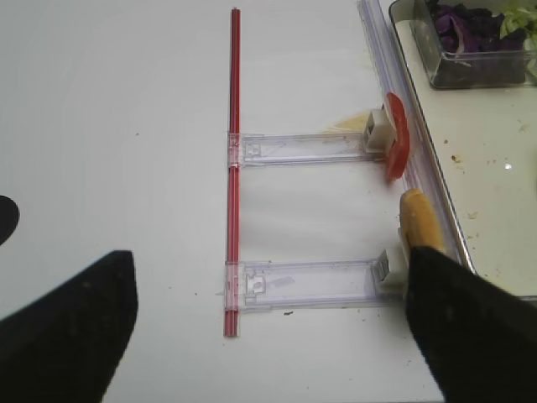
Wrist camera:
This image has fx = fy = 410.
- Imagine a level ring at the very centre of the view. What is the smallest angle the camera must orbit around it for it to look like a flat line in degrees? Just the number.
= 60
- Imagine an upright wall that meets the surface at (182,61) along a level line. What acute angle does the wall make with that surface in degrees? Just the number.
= 90
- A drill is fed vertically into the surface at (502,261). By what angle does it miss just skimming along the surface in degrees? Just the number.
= 89
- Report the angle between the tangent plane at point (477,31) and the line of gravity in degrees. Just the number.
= 71
